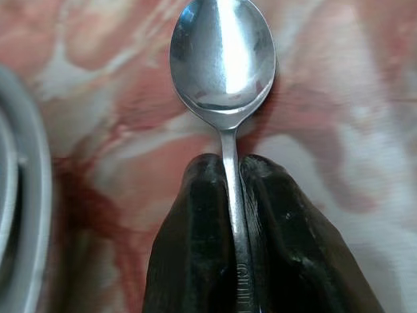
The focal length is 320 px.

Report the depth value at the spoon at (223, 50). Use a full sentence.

The distance between the camera and the spoon at (223, 50) comes out to 126 mm.

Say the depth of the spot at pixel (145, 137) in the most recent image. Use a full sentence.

The z-distance from the camera to the spot at pixel (145, 137) in the most recent image is 137 mm.

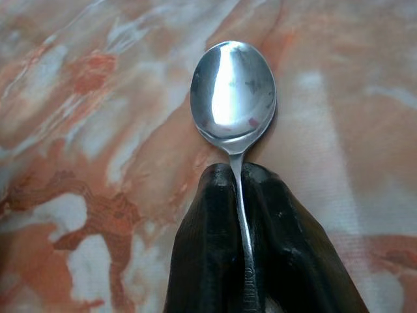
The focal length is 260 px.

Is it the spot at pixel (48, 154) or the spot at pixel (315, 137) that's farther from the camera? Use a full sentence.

In this photo, of the spot at pixel (48, 154) and the spot at pixel (315, 137), the more distant one is the spot at pixel (48, 154).

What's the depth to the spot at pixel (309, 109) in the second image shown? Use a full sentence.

The spot at pixel (309, 109) in the second image shown has a depth from the camera of 119 mm.

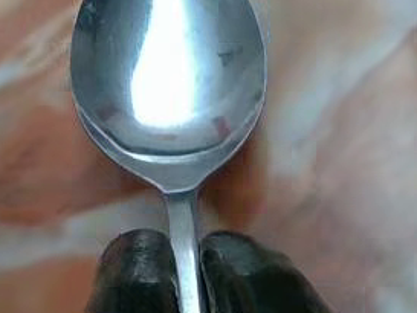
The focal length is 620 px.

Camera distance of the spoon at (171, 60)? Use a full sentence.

Along the camera's viewing axis, the spoon at (171, 60) is 130 mm out.

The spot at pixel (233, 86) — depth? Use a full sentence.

The depth of the spot at pixel (233, 86) is 129 mm.

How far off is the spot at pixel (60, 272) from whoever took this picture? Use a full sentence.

From where the picture was taken, the spot at pixel (60, 272) is about 129 mm away.

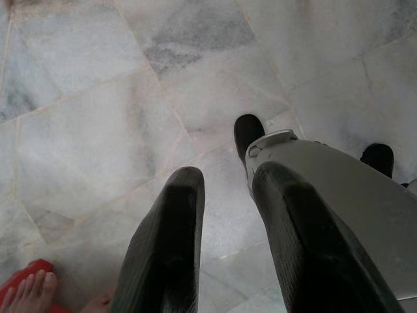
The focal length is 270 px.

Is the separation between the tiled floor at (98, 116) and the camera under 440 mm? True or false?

false

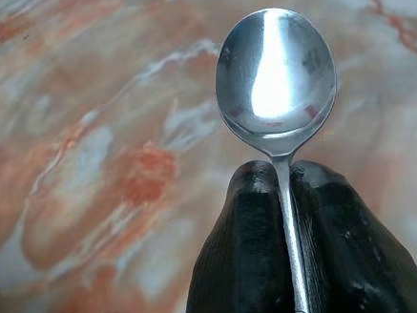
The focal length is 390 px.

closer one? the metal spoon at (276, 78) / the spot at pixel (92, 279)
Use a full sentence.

Between the metal spoon at (276, 78) and the spot at pixel (92, 279), the one that comes first in depth is the metal spoon at (276, 78).

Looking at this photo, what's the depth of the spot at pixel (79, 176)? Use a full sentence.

The distance between the lens and the spot at pixel (79, 176) is 258 mm.

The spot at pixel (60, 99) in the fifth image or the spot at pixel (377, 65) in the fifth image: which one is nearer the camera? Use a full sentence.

From the camera's viewpoint, the closer of the spot at pixel (60, 99) in the fifth image and the spot at pixel (377, 65) in the fifth image is the spot at pixel (377, 65) in the fifth image.

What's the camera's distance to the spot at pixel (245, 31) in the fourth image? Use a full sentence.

Looking through the camera, the spot at pixel (245, 31) in the fourth image is about 625 mm away.

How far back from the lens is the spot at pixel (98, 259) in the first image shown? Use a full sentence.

Seen from the camera, the spot at pixel (98, 259) in the first image shown lies at a depth of 124 mm.

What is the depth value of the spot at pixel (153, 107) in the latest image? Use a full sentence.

The spot at pixel (153, 107) in the latest image appears at a camera distance of 269 mm.

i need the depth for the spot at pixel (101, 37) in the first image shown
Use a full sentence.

The spot at pixel (101, 37) in the first image shown lies at roughly 176 mm from the camera.

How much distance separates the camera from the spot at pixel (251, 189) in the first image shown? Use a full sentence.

The spot at pixel (251, 189) in the first image shown is at a depth of 89 mm.

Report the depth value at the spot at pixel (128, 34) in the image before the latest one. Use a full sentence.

From the lens, the spot at pixel (128, 34) in the image before the latest one is about 639 mm away.

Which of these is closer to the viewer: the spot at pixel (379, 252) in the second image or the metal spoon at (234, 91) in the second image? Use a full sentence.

Looking at the spot at pixel (379, 252) in the second image and the metal spoon at (234, 91) in the second image, what sits nearer the lens is the spot at pixel (379, 252) in the second image.

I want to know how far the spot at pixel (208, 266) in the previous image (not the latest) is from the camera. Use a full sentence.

Looking through the camera, the spot at pixel (208, 266) in the previous image (not the latest) is about 683 mm away.

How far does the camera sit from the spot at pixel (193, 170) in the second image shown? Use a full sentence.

Along the camera's viewing axis, the spot at pixel (193, 170) in the second image shown is 123 mm out.

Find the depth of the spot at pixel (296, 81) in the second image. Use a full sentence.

Seen from the camera, the spot at pixel (296, 81) in the second image lies at a depth of 129 mm.

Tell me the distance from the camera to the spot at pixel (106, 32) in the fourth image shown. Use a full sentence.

In camera coordinates, the spot at pixel (106, 32) in the fourth image shown has a depth of 642 mm.

